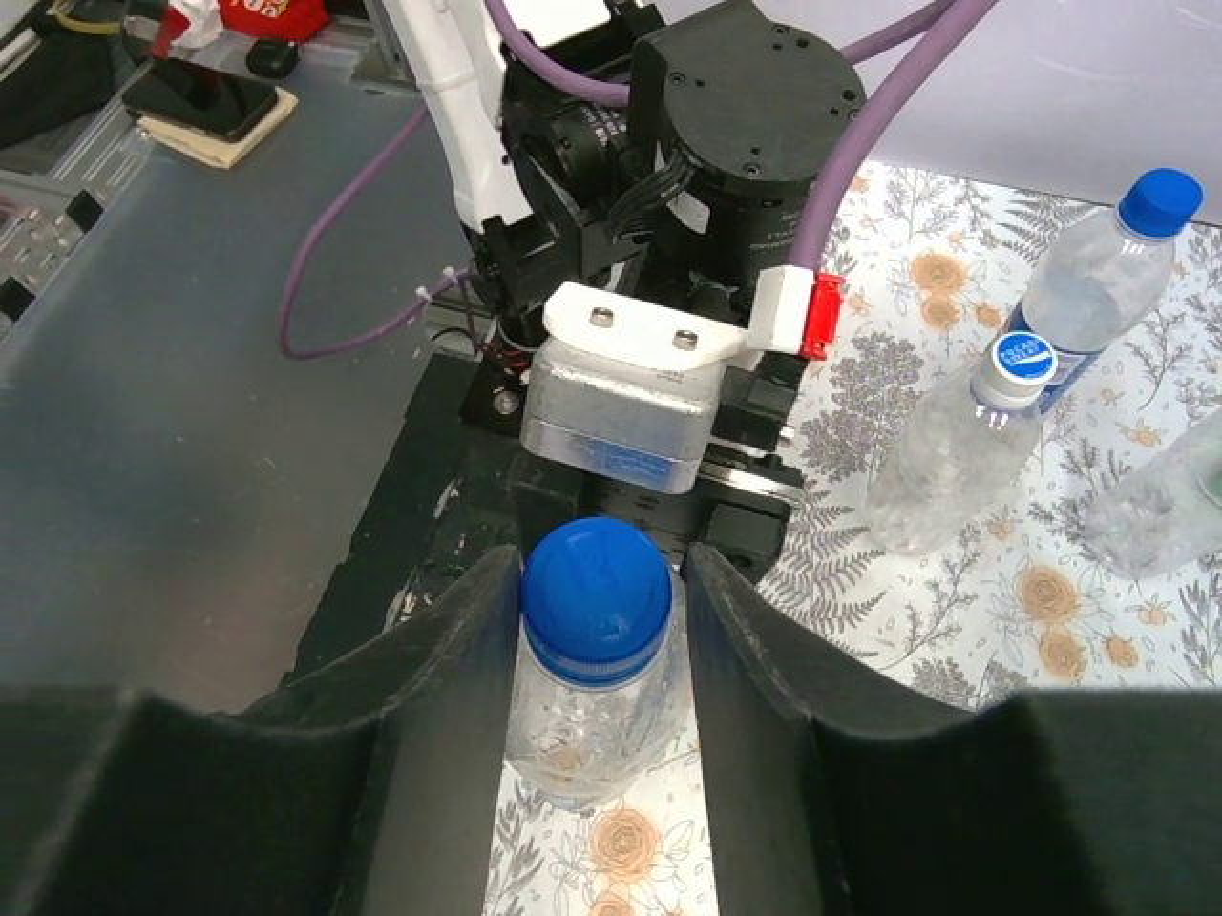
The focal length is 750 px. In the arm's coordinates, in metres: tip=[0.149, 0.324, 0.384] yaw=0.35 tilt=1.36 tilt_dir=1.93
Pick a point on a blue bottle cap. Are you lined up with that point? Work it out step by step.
Blue bottle cap: pixel (596, 581)
Where the gripper would land if lowered vertically: (604, 562)
Gap right in the image: about -0.002 m
Gap up in the image: about -0.006 m
Image right, in the arm's axes = (cos(yaw), sin(yaw)) = (cos(0.35), sin(0.35)) = (0.939, 0.343)
Image up, in the arm's axes = (-sin(yaw), cos(yaw)) = (-0.343, 0.939)
Move = gap right * image right + gap up * image up = -0.002 * (0.939, 0.343) + (-0.006) * (-0.343, 0.939) = (0.000, -0.006) m
Target = tip + move = (0.149, 0.324) + (0.000, -0.006) = (0.149, 0.318) m
Distance to move = sqrt(0.000^2 + (-0.006)^2) = 0.006 m
Lined up (within 0.02 m)? 0.006 < 0.02, so yes
